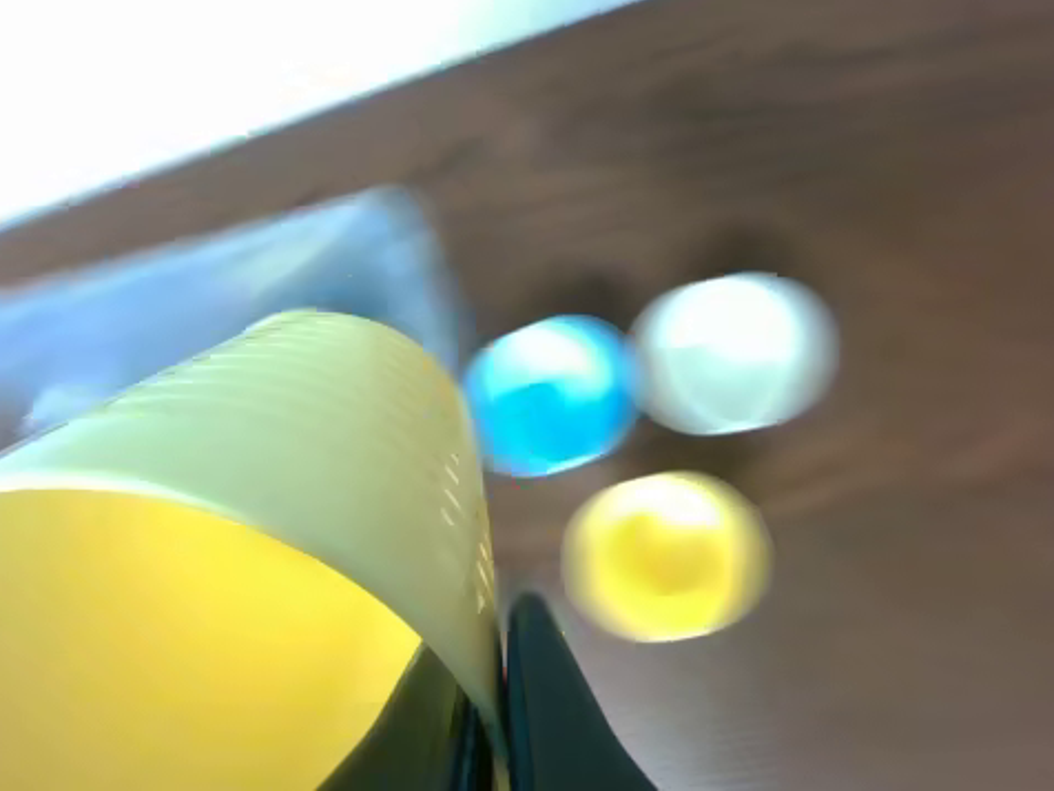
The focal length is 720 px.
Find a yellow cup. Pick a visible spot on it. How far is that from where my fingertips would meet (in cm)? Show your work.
Where the fingertips would meet: at (485, 653), depth ≈ 9.5 cm
Yellow cup: at (663, 543), depth ≈ 34.8 cm
Ahead = object depth - fingertip depth = 34.8 - 9.5 = 25.3 cm
Right of the fingertips ≈ 8.5 cm
Down from the fingertips ≈ 4.0 cm
Straight-line distance = sqrt(ahead^2 + right^2 + down^2) = sqrt(25.3^2 + 8.5^2 + 4.0^2) = 27.0 cm
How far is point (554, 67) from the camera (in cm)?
49.1
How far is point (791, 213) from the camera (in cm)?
42.9
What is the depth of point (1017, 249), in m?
0.392
